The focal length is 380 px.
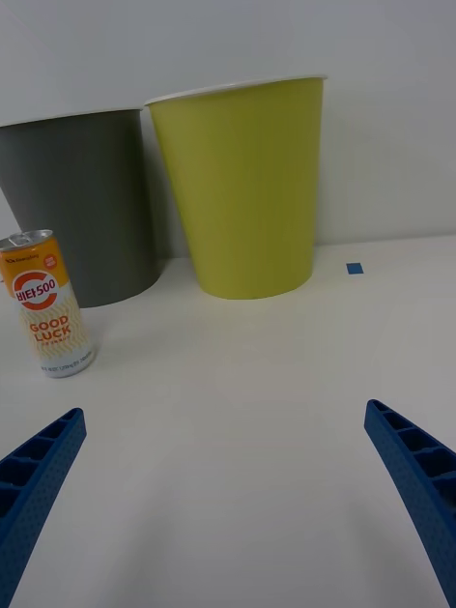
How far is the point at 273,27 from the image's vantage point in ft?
1.560

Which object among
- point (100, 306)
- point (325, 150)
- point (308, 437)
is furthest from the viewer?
point (325, 150)

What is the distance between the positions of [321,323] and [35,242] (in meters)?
0.279

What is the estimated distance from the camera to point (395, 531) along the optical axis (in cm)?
19.8

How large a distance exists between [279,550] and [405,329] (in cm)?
24.5

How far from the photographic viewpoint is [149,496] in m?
0.235

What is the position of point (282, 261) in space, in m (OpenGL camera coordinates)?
(0.064, 0.050, -0.447)

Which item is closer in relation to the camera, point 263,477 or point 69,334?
point 263,477

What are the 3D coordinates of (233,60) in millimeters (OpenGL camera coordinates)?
(7, 321, -496)

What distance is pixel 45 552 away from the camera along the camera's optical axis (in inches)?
8.32

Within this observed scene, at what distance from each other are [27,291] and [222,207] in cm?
21.0

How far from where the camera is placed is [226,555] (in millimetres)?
198

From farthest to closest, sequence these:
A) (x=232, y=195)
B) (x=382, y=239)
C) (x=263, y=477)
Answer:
(x=382, y=239)
(x=232, y=195)
(x=263, y=477)

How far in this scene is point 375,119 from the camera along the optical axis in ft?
1.691

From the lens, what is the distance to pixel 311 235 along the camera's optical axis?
0.474m

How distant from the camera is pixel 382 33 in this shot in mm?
470

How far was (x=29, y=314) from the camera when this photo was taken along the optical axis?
0.332 meters

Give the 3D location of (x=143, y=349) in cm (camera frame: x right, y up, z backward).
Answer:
(-8.8, -4.7, -39.4)

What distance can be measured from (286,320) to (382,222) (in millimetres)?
284

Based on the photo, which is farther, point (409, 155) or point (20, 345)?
point (409, 155)

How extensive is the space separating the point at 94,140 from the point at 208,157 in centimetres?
13.7

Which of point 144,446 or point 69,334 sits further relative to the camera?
point 69,334

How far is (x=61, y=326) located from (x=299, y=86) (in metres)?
0.318
